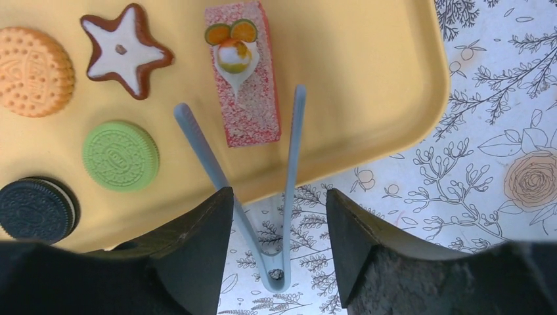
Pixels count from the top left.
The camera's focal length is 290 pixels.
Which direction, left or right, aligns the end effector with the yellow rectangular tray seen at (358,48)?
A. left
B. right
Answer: B
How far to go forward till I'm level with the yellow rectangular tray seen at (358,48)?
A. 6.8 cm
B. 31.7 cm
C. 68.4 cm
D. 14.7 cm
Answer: A
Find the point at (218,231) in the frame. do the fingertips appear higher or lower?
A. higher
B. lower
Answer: A
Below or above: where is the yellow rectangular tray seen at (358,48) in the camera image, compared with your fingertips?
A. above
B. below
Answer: A
